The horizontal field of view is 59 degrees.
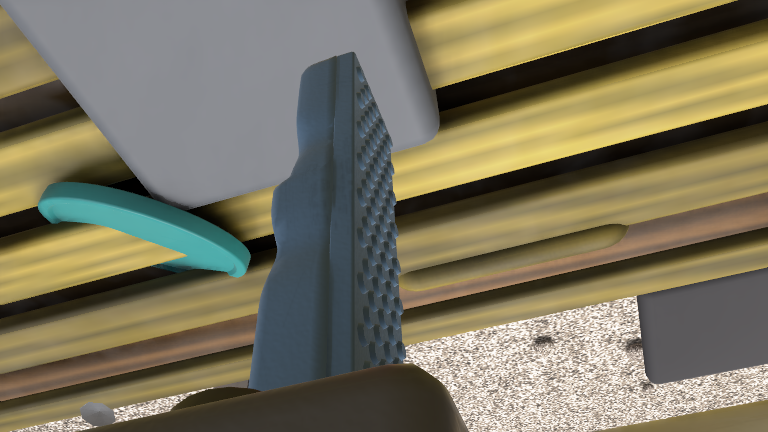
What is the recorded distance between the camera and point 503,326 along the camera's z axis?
5.851ft

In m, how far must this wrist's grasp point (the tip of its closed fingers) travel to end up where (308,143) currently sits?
0.028

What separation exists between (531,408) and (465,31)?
6.474 feet

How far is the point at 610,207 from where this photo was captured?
348mm

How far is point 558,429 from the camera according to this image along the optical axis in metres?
2.182

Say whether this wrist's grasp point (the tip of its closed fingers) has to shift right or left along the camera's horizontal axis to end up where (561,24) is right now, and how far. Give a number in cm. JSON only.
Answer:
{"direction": "right", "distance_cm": 7.3}

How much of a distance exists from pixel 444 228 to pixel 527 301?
0.244ft

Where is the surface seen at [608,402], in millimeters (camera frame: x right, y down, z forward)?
(687, 570, 2072)

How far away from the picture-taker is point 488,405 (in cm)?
206.4

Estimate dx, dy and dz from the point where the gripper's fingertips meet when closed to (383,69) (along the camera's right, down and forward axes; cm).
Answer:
(0.1, -3.3, 13.2)

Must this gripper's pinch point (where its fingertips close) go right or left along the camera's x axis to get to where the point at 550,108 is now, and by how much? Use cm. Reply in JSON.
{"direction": "right", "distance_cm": 7.6}

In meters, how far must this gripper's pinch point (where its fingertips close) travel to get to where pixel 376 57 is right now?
0.134

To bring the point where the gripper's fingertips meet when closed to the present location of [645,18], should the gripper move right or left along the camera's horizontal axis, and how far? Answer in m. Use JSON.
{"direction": "right", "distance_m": 0.107}

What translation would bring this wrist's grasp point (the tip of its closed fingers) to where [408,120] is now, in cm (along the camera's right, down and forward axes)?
(1.2, -1.6, 15.0)

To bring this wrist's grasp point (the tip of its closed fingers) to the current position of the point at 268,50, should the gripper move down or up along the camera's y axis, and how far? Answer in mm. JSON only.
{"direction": "up", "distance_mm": 39}

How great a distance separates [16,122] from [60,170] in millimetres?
36

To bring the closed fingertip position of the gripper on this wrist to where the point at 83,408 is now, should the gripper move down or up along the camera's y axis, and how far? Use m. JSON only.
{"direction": "down", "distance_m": 0.037}

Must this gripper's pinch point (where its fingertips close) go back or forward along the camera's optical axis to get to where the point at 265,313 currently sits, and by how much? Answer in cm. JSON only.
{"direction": "back", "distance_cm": 4.8}

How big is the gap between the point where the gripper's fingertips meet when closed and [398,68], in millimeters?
137

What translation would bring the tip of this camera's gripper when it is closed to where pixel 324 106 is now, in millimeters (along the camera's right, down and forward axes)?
(-9, 5, -18)
